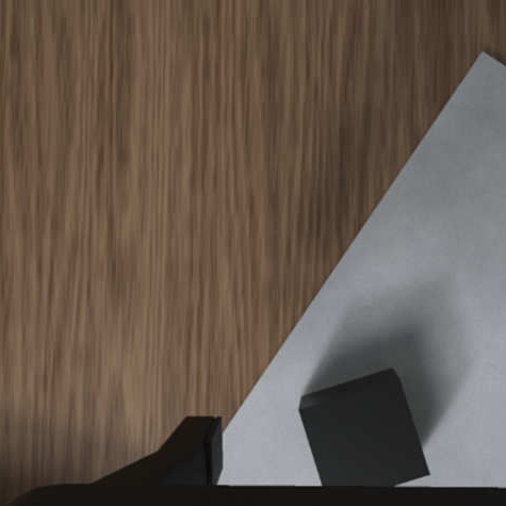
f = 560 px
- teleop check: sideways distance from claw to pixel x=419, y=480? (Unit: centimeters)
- 1.8 cm right
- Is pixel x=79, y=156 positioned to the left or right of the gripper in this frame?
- left
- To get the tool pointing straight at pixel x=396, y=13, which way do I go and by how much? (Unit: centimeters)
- 1.2 cm right / 12.4 cm up
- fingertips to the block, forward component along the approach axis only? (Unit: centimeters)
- 1.7 cm
